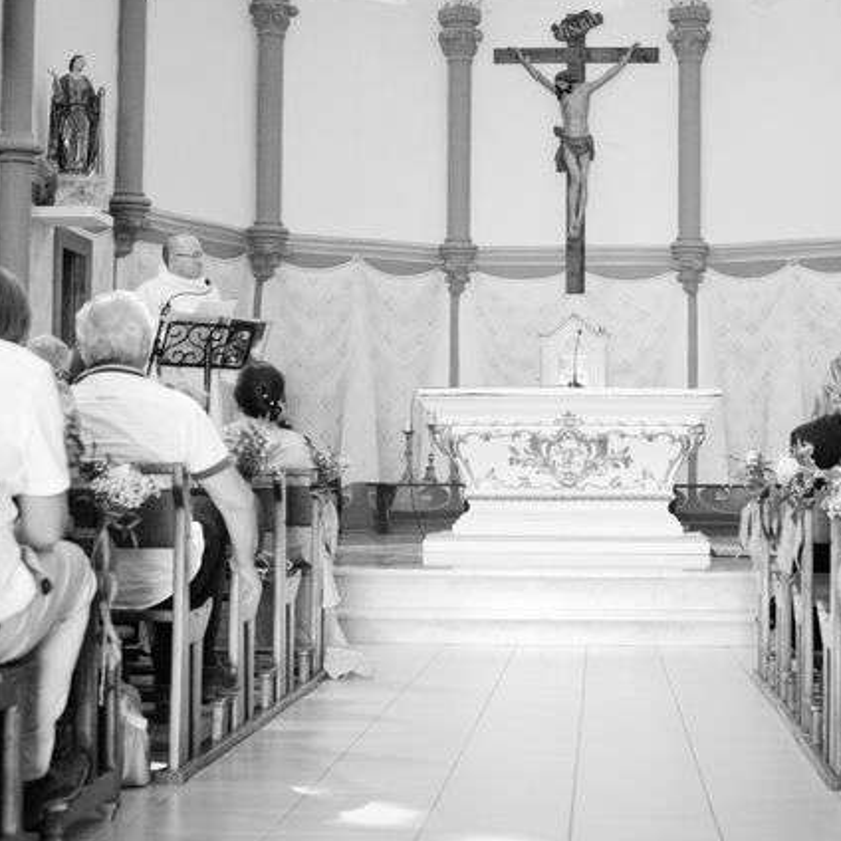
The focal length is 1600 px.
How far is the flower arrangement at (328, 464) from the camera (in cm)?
692.6
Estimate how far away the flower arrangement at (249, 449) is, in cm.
573.0
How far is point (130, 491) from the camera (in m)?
3.918
